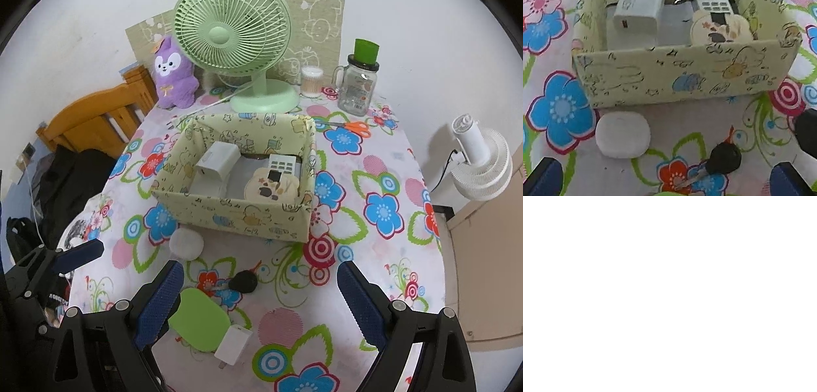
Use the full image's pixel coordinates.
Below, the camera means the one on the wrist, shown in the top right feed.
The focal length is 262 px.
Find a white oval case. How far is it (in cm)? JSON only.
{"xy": [622, 134], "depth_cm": 24.4}
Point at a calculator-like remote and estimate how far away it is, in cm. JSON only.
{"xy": [715, 4], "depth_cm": 31.4}
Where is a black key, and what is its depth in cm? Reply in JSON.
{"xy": [722, 162], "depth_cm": 24.7}
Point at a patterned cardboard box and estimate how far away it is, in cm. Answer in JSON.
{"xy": [688, 79], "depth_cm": 22.9}
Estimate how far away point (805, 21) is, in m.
0.35
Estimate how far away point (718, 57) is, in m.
0.20
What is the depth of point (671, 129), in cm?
26.6
